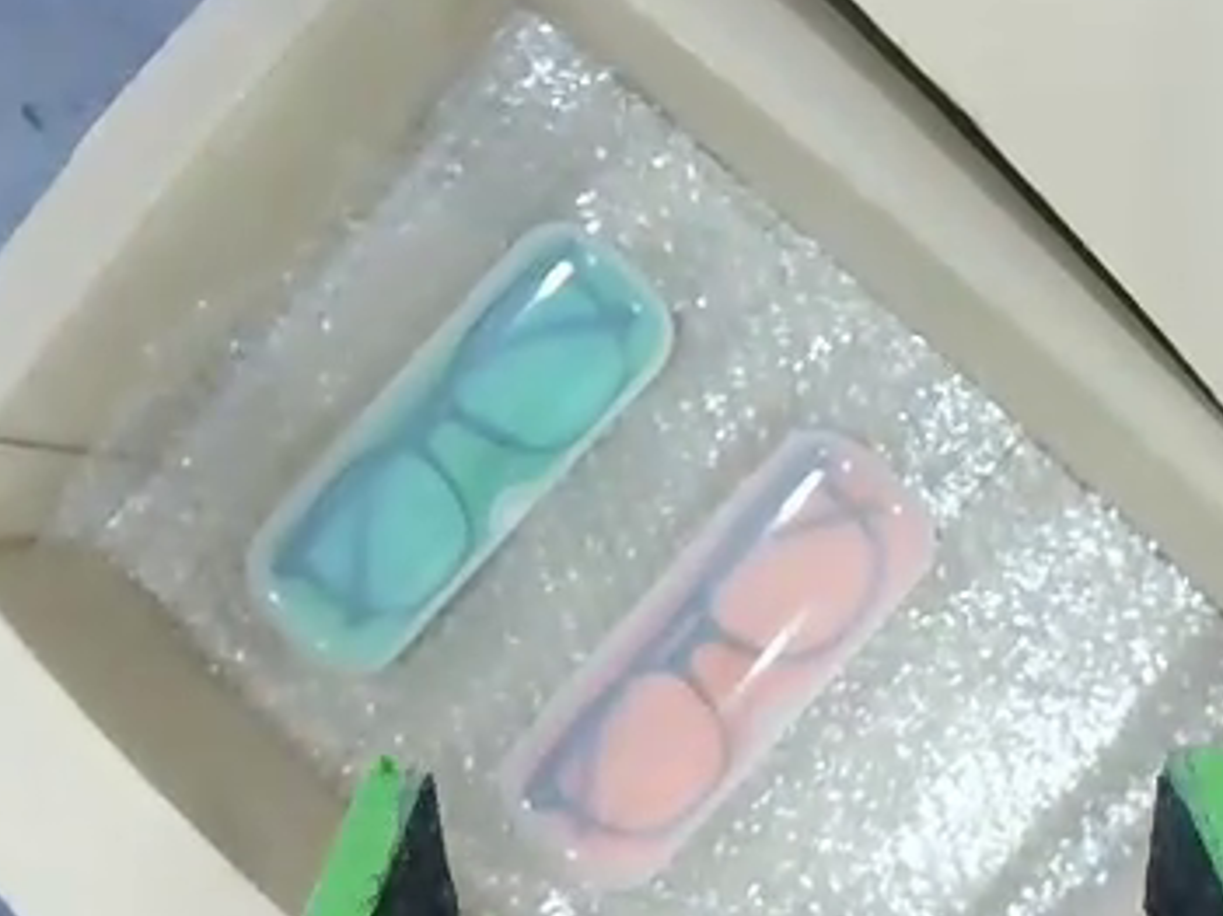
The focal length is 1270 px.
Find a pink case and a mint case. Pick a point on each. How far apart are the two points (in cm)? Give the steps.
Pink case: pixel (721, 662), depth ≈ 41.4 cm
Mint case: pixel (466, 452), depth ≈ 41.7 cm
Offset across the image ≈ 11.0 cm
Depth offset = 41.7 - 41.4 = 0.3 cm
Straight-line distance = sqrt(offset across the image^2 + depth offset^2) = sqrt(11.0^2 + 0.3^2) = 11.0 cm
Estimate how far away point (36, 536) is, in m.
0.387
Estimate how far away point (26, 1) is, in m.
1.259
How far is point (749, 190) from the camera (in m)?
0.422
